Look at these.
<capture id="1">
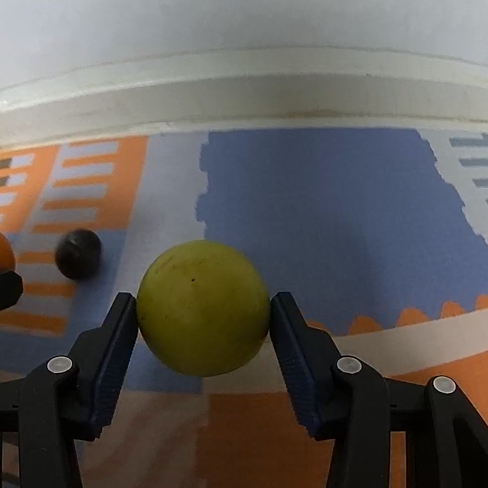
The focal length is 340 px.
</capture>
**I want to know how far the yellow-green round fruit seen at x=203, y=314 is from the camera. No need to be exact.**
Around 10 cm

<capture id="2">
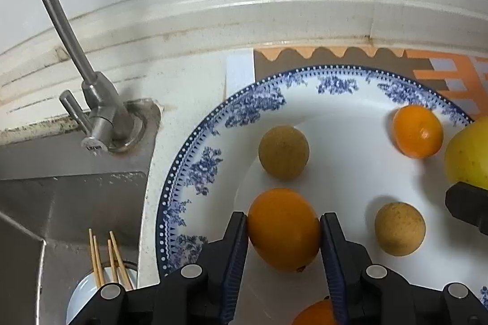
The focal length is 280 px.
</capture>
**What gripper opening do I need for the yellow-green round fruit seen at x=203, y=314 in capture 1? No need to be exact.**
Around 4 cm

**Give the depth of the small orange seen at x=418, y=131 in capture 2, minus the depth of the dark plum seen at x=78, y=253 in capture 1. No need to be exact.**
-3 cm

